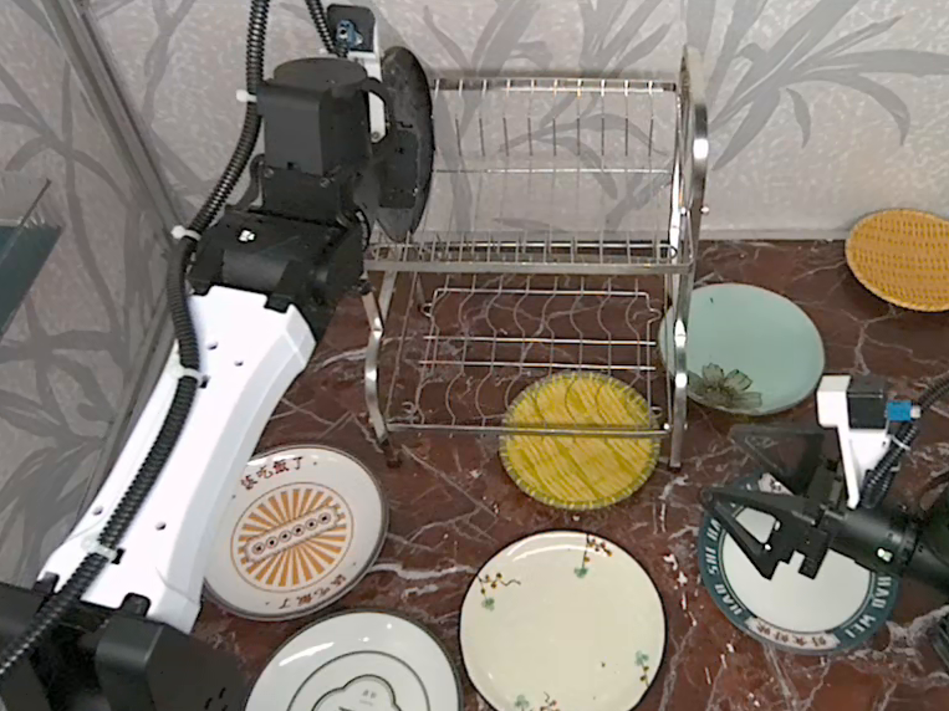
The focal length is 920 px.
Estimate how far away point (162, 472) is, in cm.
46.4
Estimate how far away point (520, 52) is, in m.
1.073
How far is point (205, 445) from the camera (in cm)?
47.6
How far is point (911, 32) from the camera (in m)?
1.063
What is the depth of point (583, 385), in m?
1.072
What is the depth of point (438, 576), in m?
0.941
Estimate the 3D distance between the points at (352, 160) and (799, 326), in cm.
70.2
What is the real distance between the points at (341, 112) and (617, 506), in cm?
56.9
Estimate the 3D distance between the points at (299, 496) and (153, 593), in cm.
57.3
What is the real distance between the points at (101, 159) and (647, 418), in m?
0.727
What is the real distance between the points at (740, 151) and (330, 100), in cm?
74.0
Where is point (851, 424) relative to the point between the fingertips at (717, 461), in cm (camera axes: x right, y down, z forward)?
8.6, -3.8, -7.2
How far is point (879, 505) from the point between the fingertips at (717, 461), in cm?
12.7
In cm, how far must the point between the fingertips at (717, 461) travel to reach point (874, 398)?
14.2
